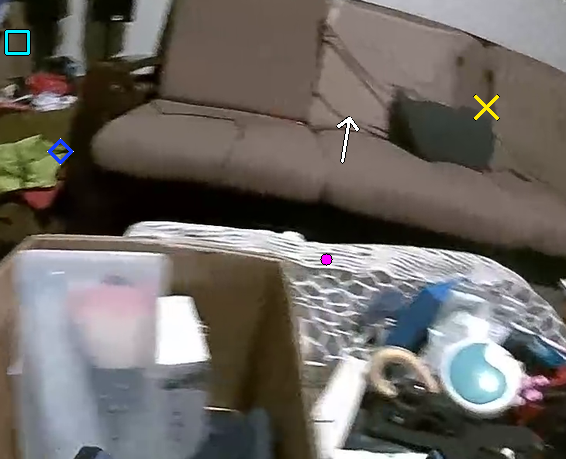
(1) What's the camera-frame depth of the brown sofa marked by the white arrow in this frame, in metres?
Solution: 1.60
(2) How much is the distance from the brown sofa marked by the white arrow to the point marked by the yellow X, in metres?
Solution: 0.56
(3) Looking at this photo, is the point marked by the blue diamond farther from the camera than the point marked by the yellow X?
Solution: no
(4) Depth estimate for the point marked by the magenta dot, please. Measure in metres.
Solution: 0.67
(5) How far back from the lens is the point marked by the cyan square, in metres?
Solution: 1.50
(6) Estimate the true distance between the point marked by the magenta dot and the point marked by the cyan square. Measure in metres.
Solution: 1.53
